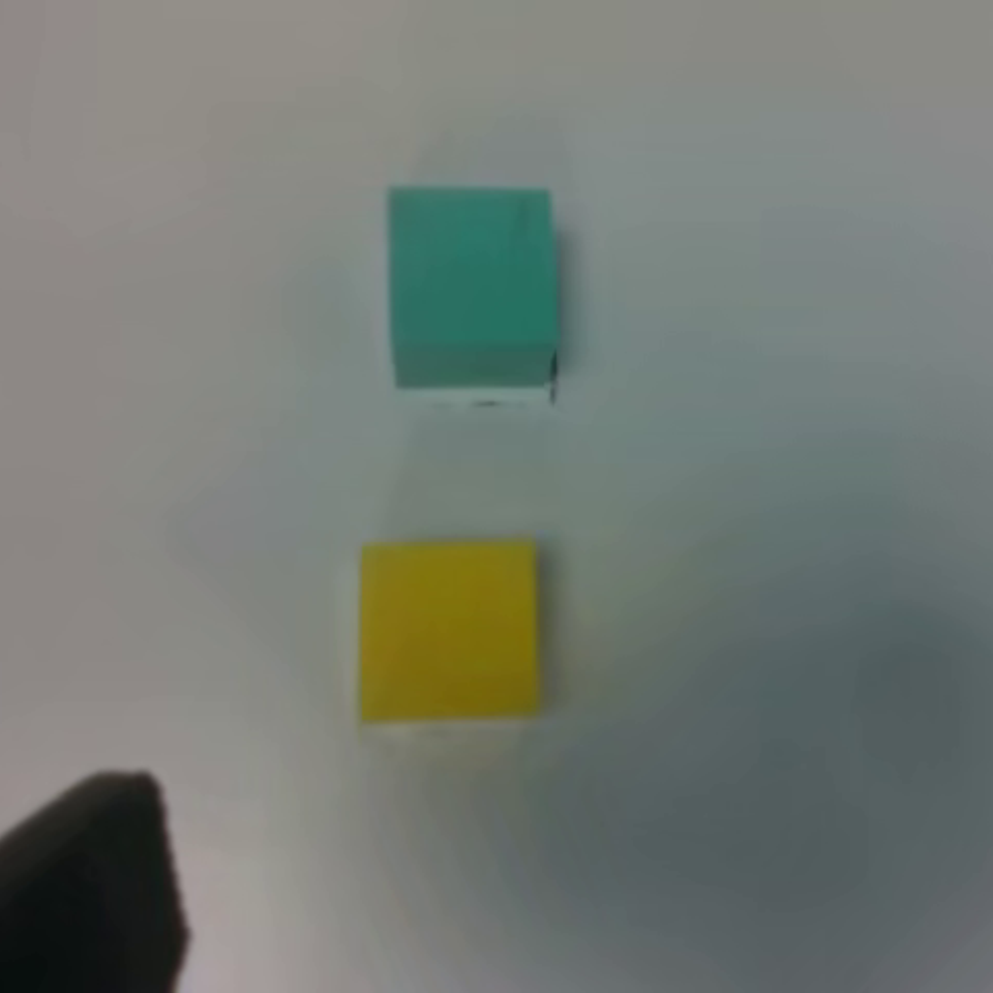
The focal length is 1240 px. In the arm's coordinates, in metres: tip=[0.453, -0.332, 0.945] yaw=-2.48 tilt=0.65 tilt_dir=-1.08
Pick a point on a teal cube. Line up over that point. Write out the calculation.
Teal cube: pixel (470, 282)
Going straight down, the gripper lands at: (539, 822)
Gap right in the image ≈ -0.021 m
Gap up in the image ≈ 0.126 m
Image right, in the arm's axes = (cos(yaw), sin(yaw)) = (cos(-2.48), sin(-2.48)) = (-0.789, -0.614)
Image up, in the arm's axes = (-sin(yaw), cos(yaw)) = (0.614, -0.789)
Move = gap right × image right + gap up × image up = -0.021 × (-0.789, -0.614) + 0.126 × (0.614, -0.789) = (0.094, -0.087) m
Target = tip + move = (0.453, -0.332) + (0.094, -0.087) = (0.547, -0.419) m
Distance to move = √(0.094² + (-0.087)²) = 0.128 m
Lined up before the move (within 0.02 m)? 0.128 ≥ 0.02, so no
